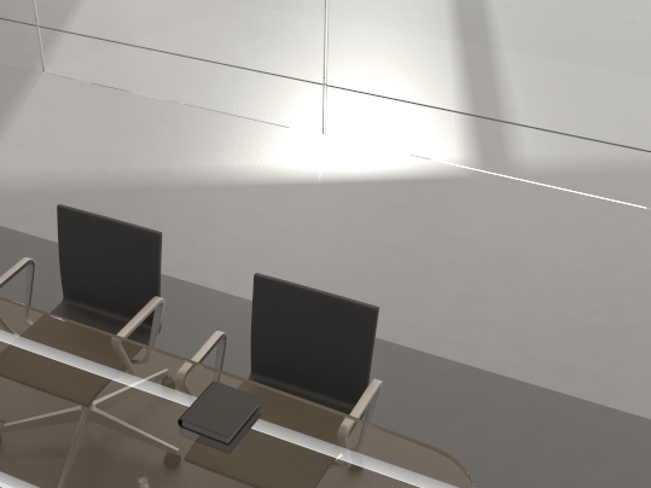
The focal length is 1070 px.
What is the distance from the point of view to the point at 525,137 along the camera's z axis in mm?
5379

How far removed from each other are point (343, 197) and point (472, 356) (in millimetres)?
1325

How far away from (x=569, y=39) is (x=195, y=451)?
3042 mm

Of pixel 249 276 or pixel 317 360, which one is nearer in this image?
pixel 317 360

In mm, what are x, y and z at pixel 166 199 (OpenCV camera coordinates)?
(-791, -218, 5296)

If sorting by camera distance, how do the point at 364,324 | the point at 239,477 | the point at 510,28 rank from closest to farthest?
the point at 239,477
the point at 364,324
the point at 510,28

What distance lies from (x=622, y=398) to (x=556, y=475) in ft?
1.74

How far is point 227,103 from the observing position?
605 centimetres

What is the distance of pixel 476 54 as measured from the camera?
17.3ft

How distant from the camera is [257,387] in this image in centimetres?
305

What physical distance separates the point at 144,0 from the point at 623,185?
2.73 meters

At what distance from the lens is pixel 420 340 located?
4406mm

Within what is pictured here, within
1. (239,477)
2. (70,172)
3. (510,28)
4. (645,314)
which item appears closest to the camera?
(239,477)

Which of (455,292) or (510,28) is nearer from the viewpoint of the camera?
(455,292)

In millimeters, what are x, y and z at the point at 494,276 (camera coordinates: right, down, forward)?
(746, 144, 4799)

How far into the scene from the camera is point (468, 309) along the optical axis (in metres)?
4.58

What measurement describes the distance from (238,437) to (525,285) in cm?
220

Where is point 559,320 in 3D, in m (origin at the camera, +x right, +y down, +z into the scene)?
(0.98, 0.32, 4.54)

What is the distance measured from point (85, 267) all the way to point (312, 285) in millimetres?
1247

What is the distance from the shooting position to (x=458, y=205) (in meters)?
5.29

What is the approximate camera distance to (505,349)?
4368mm

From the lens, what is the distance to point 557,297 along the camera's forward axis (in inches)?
184
